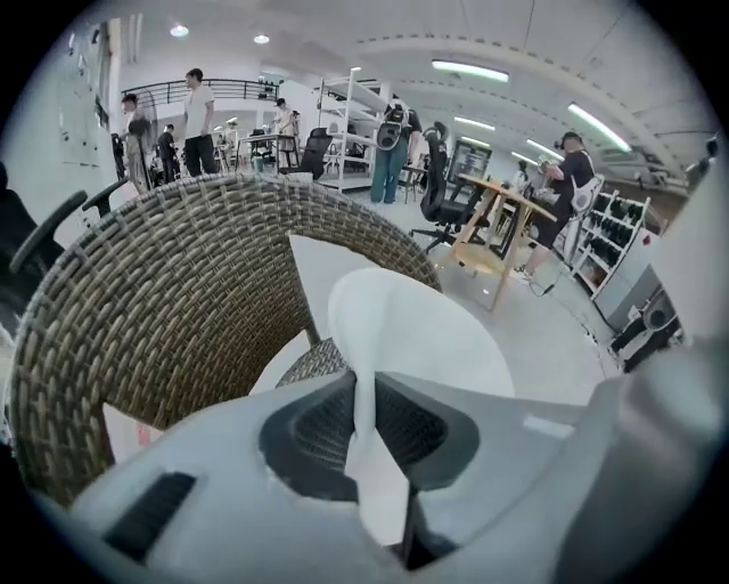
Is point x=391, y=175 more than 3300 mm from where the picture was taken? no
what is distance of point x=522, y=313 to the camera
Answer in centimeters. 112.8 cm
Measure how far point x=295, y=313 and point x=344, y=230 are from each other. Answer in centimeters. 16.0 cm
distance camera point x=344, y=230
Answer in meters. 0.277 m
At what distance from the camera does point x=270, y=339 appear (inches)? 9.5 in
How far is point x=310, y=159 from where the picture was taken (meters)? 2.137 m
